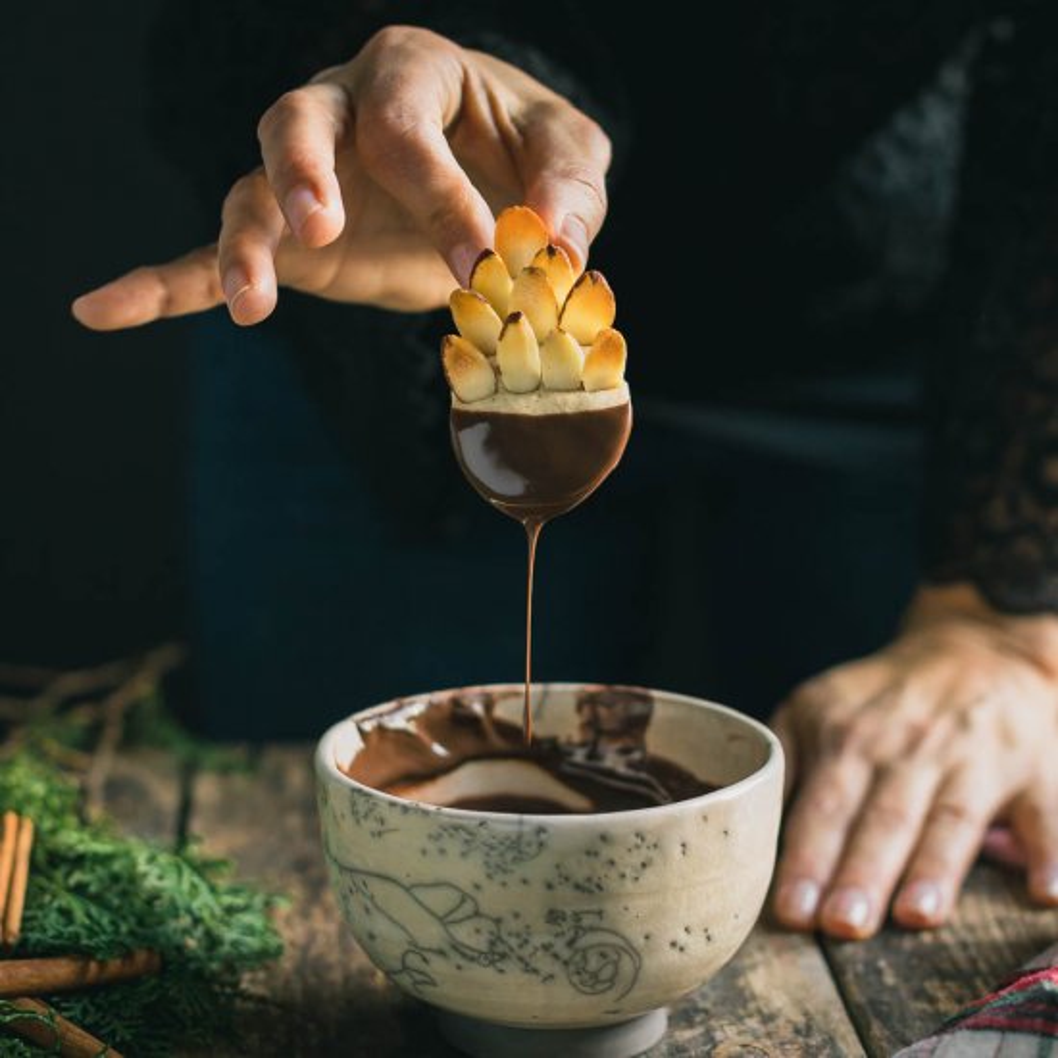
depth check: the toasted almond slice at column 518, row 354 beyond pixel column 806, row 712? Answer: Nope
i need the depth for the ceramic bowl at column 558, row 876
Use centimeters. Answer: 63.2 cm
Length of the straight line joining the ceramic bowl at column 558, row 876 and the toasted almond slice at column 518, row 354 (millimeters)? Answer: 143 mm
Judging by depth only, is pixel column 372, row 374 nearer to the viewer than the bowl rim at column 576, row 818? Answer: Nope
